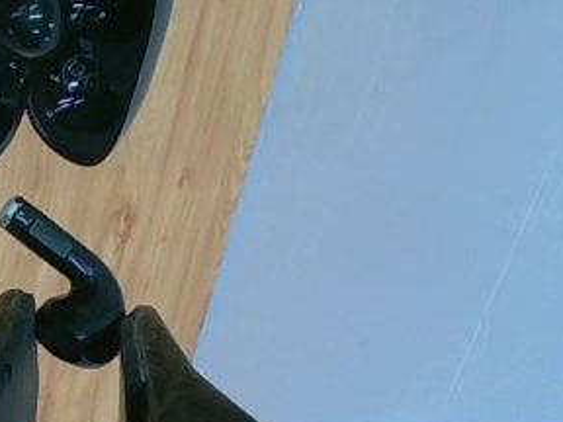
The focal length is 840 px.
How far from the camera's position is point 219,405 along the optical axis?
0.311ft

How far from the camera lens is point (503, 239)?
66.0 centimetres

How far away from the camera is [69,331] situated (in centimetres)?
13.4

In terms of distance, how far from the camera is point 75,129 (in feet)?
0.499

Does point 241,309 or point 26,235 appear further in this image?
point 241,309

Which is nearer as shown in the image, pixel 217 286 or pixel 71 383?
pixel 71 383

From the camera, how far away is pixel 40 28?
0.119 metres

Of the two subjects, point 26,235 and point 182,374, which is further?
point 26,235

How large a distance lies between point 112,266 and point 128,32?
21.57 inches

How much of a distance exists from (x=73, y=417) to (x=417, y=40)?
1.386 feet

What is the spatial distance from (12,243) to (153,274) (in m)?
0.178

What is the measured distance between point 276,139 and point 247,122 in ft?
0.105

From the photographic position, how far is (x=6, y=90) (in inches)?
5.41

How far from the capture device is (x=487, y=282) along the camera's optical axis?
67.1 cm

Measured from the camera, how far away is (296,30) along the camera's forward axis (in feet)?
2.381

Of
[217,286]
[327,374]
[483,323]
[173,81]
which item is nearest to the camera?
[173,81]

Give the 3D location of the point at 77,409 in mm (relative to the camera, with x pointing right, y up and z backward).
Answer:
(-179, -174, -717)

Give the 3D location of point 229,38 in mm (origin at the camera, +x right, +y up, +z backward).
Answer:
(-43, 136, -668)

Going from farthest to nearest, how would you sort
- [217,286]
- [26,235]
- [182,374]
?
[217,286] > [26,235] > [182,374]

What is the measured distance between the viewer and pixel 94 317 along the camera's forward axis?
0.451 feet

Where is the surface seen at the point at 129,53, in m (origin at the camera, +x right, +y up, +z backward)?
(-0.026, 0.027, -0.140)

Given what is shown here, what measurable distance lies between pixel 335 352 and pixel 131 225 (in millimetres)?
216

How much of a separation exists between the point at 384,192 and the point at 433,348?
0.426ft
